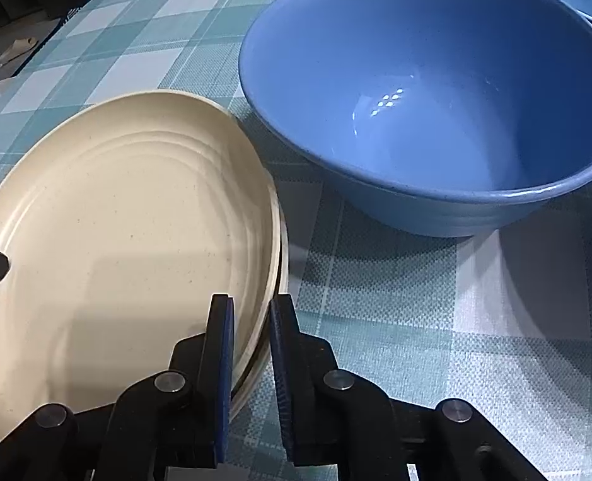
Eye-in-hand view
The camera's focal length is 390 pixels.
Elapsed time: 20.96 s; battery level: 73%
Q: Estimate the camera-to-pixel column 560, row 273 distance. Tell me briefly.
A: Around 16.3 centimeters.
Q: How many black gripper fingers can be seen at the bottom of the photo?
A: Two black gripper fingers can be seen.
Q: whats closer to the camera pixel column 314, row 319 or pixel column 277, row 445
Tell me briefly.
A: The nearer one is pixel column 277, row 445.
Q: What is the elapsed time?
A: 20.96 s
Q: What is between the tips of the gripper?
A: The rim of a cream plate is between the gripper's tips.
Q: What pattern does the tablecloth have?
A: The tablecloth has a checked pattern in blue-green and white.
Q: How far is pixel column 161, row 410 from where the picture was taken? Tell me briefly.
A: The depth is 6.9 centimeters.
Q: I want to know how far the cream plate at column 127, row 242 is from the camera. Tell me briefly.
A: 19.5 centimeters from the camera.
